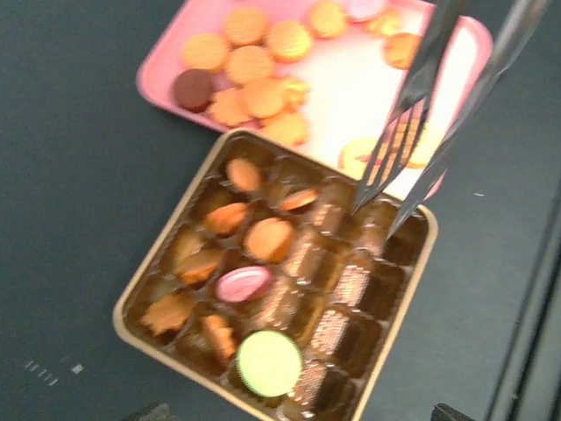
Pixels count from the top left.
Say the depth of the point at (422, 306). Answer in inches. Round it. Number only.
12
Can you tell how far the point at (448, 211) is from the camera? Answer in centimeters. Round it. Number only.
33
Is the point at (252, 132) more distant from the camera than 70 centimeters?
no
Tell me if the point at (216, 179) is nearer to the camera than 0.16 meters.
no
